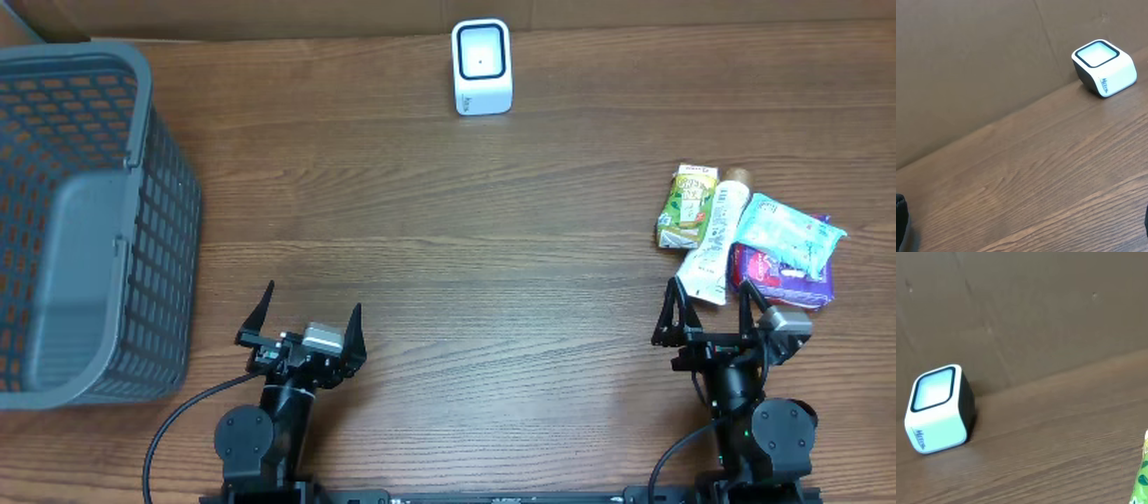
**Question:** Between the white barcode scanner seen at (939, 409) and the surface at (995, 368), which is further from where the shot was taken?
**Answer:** the surface at (995, 368)

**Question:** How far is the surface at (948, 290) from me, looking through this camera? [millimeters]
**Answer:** approx. 607 millimetres

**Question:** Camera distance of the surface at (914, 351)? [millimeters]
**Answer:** approx. 668 millimetres

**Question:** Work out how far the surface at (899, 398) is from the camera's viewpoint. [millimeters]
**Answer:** approx. 718 millimetres

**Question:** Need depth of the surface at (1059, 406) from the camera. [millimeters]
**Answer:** approx. 528 millimetres

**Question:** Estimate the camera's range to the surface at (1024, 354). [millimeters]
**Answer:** approx. 634 millimetres

